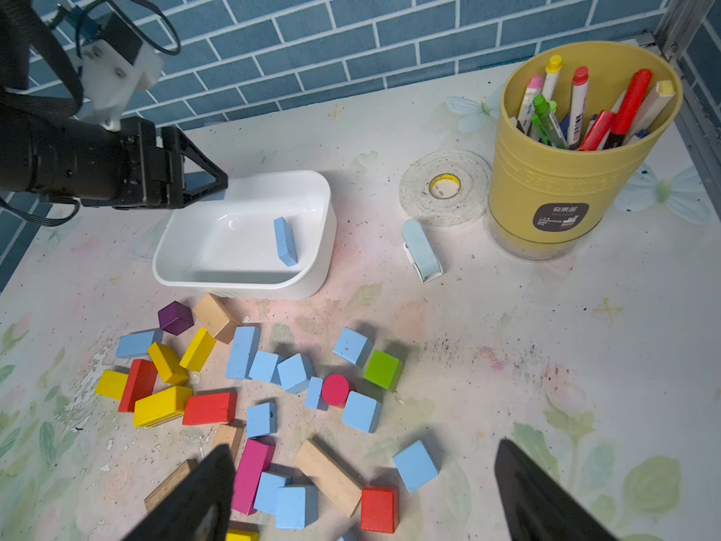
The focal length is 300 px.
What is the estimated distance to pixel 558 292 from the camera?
328 mm

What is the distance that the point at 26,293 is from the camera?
0.56 metres

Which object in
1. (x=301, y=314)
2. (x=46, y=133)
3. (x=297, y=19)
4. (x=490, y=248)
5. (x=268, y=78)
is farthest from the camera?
(x=268, y=78)

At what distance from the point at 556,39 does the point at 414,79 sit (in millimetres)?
218

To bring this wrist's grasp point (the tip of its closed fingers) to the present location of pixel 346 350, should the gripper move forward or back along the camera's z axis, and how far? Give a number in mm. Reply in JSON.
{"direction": "forward", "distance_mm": 233}

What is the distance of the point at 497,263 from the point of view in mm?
358

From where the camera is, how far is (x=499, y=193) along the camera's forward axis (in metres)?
0.30

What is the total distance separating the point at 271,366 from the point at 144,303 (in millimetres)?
281

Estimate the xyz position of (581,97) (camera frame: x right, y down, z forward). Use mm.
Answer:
(182, -132, 256)

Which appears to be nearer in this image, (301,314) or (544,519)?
(544,519)

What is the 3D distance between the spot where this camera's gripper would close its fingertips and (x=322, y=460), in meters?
0.24

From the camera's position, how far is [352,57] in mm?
542

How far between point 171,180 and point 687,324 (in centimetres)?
49.8

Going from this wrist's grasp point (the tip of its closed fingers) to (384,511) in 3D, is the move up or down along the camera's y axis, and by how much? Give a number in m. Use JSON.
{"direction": "down", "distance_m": 0.141}

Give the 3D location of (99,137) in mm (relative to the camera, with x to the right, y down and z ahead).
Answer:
(-204, -97, 238)

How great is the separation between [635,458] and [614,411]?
0.04 m

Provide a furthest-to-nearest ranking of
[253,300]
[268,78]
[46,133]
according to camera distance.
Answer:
[268,78]
[253,300]
[46,133]

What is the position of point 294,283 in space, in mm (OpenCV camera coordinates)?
(-75, 14, 344)

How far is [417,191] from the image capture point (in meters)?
0.42

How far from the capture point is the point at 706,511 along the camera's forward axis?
233mm

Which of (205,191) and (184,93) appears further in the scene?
(184,93)

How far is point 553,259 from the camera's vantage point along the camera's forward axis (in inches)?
13.53

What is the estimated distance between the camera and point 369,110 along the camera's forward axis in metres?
0.54

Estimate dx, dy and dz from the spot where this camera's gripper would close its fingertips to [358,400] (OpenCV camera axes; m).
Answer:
(-0.001, 0.068, 0.207)

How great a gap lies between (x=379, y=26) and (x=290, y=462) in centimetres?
59.1

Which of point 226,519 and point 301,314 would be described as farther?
point 301,314

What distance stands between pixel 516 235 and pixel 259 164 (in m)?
0.44
